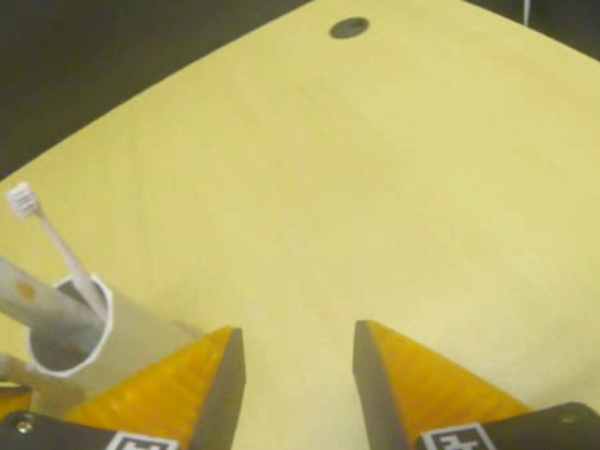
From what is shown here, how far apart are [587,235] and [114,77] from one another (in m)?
0.62

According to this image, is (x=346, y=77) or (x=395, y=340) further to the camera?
(x=346, y=77)

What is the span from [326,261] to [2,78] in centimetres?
54.9

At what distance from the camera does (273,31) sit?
22.46 inches

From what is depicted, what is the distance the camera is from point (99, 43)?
519 millimetres

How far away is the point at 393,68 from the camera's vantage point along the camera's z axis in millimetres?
419

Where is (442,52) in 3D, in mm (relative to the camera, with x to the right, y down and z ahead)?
(149, -196, 405)

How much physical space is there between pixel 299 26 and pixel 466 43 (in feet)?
0.82

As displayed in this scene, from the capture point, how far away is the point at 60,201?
1.707ft

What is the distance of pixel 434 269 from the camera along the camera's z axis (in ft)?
0.92

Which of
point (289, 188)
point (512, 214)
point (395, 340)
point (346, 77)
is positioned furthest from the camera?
point (346, 77)

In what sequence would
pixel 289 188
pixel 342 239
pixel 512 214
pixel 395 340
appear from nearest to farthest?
pixel 395 340 < pixel 512 214 < pixel 342 239 < pixel 289 188

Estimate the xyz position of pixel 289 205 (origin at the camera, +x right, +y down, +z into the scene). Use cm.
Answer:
(-0.8, -1.8, 36.0)

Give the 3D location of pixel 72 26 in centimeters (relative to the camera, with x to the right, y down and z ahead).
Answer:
(-30.6, -29.9, 48.2)

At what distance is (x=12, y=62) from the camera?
0.48 metres

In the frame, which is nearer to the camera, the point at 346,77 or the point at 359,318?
the point at 359,318

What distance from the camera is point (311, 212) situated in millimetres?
348

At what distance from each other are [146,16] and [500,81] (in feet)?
1.51

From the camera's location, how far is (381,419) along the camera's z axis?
4.30 inches

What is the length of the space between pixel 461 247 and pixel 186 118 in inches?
14.82

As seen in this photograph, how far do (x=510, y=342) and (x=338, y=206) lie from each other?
17.4 cm

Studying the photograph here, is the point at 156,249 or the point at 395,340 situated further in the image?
the point at 156,249

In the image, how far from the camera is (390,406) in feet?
0.35
